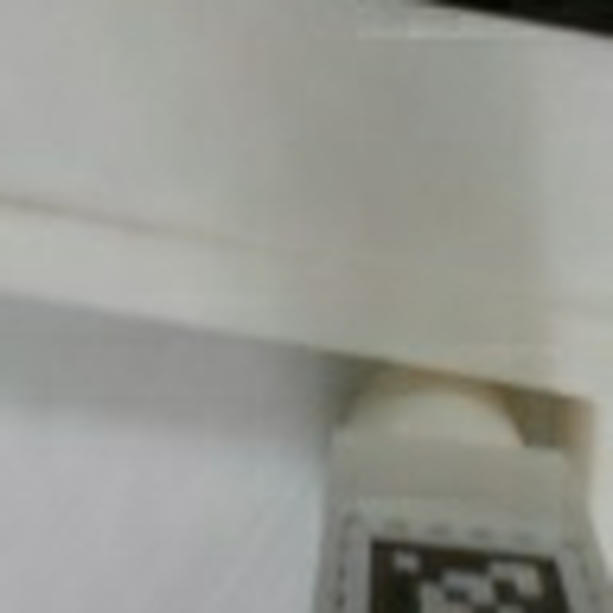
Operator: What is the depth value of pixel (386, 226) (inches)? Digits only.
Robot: 5.2
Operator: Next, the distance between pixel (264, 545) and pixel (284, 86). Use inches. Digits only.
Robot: 2.0
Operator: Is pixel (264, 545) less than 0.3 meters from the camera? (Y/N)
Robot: Y
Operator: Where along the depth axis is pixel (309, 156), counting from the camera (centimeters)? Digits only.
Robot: 13.2
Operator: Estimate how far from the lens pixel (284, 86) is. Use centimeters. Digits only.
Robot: 13.1
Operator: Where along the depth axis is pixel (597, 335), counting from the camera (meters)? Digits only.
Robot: 0.131
